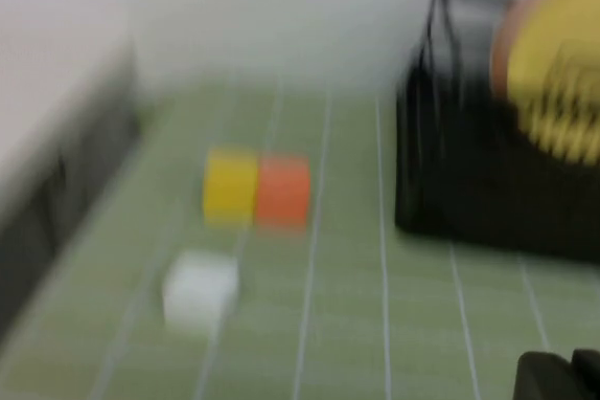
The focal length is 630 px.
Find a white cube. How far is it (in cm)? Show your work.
Pixel: (200, 288)
Edges: (162, 284), (232, 300)
Size in pixels = √((232 − 162)² + (300 − 284)²) = 72 px
True size ≈ 4.0 cm
Distance from the camera = focal length × true size ÷ size in pixels = 630 × 4.0 ÷ 72 = 35.0 cm
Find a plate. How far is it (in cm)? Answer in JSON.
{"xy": [584, 83], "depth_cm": 55.9}
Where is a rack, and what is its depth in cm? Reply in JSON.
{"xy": [480, 202], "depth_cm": 44.1}
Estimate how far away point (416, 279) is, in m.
0.417
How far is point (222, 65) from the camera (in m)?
0.677
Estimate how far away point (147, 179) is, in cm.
48.0
